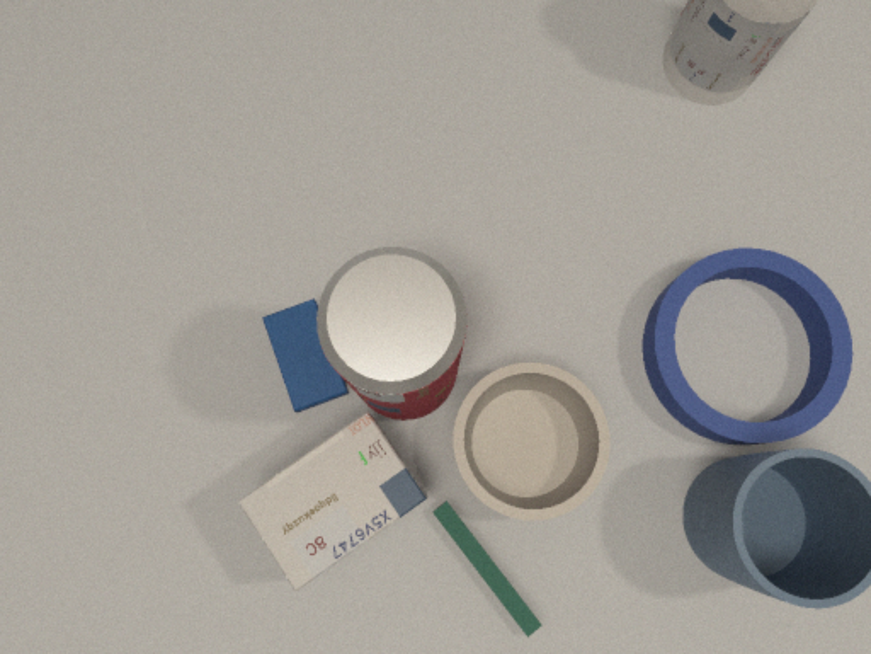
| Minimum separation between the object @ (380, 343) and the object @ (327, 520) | 0.3 centimetres |
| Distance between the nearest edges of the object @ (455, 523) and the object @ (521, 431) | 1.5 centimetres |
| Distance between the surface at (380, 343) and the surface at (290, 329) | 13.7 centimetres |
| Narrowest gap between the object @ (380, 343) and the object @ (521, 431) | 0.8 centimetres |
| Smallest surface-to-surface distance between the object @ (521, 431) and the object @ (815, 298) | 3.5 centimetres |
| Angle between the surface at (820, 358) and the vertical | 0 degrees |
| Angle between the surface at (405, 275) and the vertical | 90 degrees |
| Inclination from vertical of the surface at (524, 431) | 90 degrees |
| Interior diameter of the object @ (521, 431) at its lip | 6.2 centimetres |
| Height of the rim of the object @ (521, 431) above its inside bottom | 2.8 centimetres |
